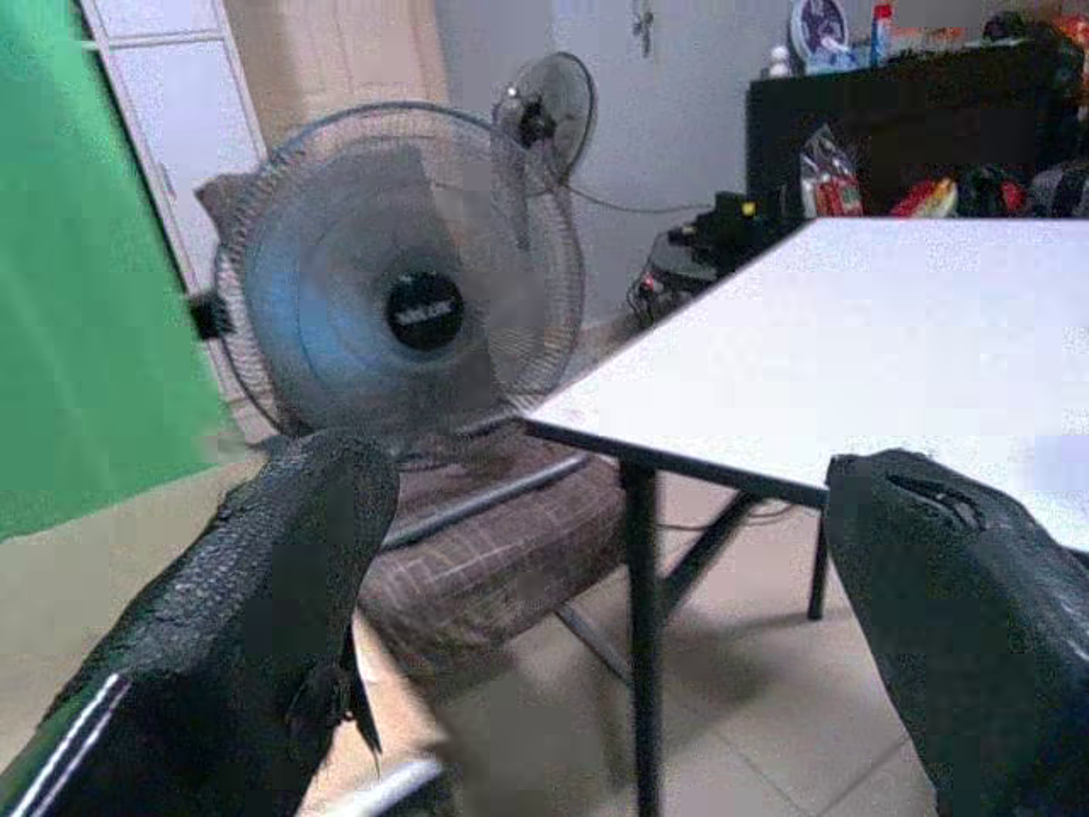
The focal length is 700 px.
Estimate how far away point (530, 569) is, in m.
0.86
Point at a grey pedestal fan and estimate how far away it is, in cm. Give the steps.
Position in the image: (402, 290)
Opposite edges: (231, 230), (577, 332)
Size in pixels = √((577 − 231)² + (332 − 230)²) = 361 px
Actual size ≈ 42.1 cm
Depth = focal length × actual size ÷ size in pixels = 700 × 42.1 ÷ 361 = 81.6 cm
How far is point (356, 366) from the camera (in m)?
0.79
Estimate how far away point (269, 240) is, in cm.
73.0
